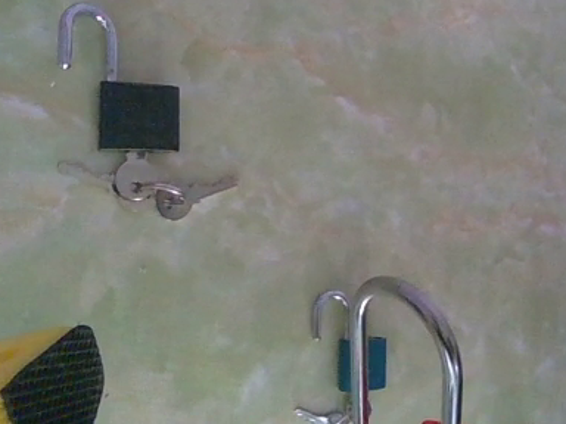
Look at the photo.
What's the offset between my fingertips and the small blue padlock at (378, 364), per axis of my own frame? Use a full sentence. Relative to the jaws and in their own frame, the small blue padlock at (378, 364) is 14 mm to the right, 165 mm down and 130 mm forward.
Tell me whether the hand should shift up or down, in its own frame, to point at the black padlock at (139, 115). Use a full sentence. To aim directly at the black padlock at (139, 115), the end effector must shift, in its own frame, down.
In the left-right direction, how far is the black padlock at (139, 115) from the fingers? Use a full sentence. Taken left-right from the claw, the black padlock at (139, 115) is located 87 mm to the left.
